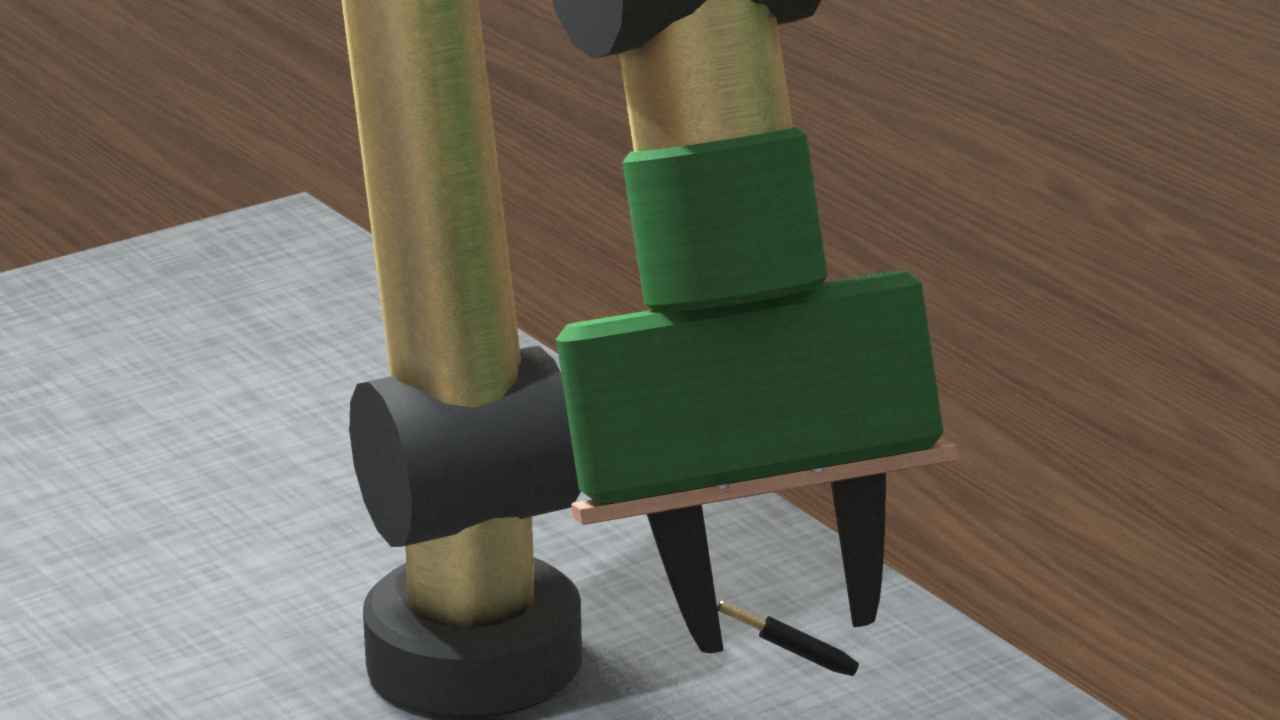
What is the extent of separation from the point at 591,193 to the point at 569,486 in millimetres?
2291

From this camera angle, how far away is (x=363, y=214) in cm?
377.2

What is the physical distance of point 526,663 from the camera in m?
1.542

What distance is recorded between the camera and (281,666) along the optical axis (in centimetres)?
159.2

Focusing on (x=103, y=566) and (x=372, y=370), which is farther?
(x=372, y=370)

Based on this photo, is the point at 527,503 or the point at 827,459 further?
the point at 527,503

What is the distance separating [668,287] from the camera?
1.241 meters

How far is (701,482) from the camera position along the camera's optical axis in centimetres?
125.2

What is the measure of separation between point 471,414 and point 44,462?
341mm

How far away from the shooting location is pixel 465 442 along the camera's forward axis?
150.5 cm

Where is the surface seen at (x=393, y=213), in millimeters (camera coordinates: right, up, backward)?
(-100, 60, -1494)

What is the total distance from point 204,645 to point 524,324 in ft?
6.315

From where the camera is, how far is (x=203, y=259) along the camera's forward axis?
6.509ft

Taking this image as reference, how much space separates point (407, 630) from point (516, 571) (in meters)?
0.052

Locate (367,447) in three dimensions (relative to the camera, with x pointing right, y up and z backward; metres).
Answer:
(-0.114, -0.037, -1.538)

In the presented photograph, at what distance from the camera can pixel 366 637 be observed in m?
1.567

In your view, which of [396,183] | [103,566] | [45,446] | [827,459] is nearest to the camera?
[827,459]
